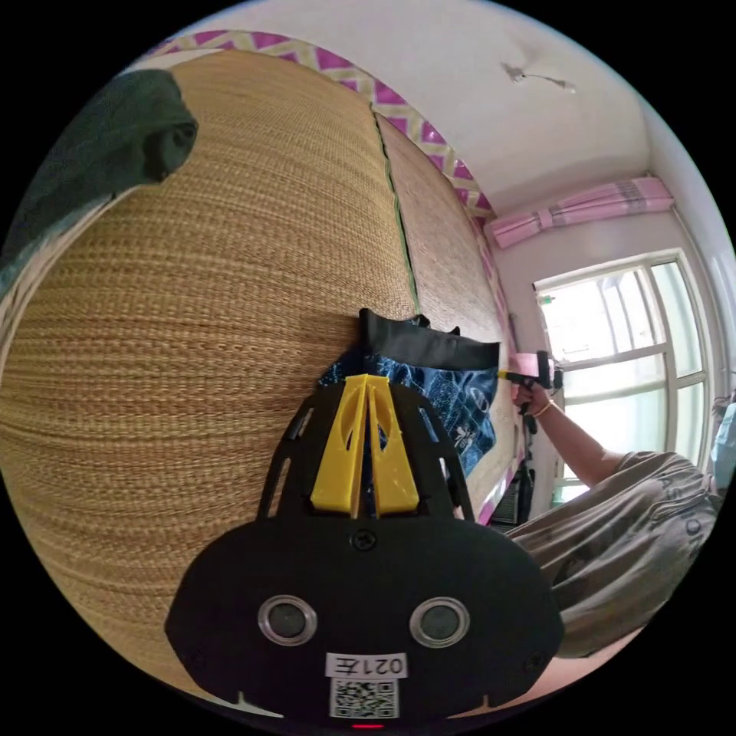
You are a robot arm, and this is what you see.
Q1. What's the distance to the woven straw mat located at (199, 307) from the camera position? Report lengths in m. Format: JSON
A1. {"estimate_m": 0.170}

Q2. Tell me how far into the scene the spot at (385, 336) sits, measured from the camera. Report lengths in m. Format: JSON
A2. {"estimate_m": 0.319}

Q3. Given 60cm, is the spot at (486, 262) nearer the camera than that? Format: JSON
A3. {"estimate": false}

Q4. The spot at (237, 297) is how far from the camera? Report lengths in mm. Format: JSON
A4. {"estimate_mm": 200}

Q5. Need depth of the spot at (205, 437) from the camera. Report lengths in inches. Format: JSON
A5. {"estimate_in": 6.4}

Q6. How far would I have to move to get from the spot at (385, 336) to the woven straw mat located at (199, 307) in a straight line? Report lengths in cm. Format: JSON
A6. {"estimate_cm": 24.3}

